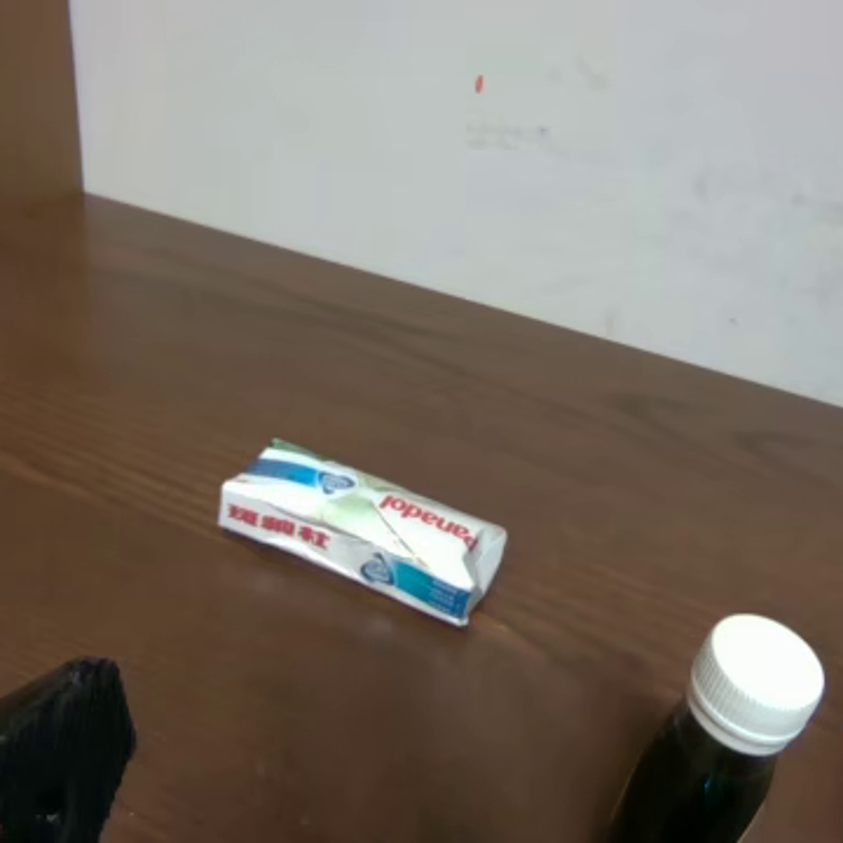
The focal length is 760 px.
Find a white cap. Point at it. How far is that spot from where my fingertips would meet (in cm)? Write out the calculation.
Where the fingertips would meet: pixel (464, 692), depth ≈ 9.5 cm
White cap: pixel (759, 675), depth ≈ 18.3 cm
Forward = object depth - fingertip depth = 18.3 - 9.5 = 8.8 cm
Right of the fingertips ≈ 7.0 cm
Down from the fingertips ≈ 2.7 cm
Distance = √(forward² + right² + down²) = √(8.8² + 7.0² + 2.7²) = 11.6 cm
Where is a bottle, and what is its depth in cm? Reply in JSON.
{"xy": [703, 773], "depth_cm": 19.1}
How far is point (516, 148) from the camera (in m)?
0.559
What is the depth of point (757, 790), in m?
0.195
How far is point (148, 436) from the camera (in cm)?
40.6
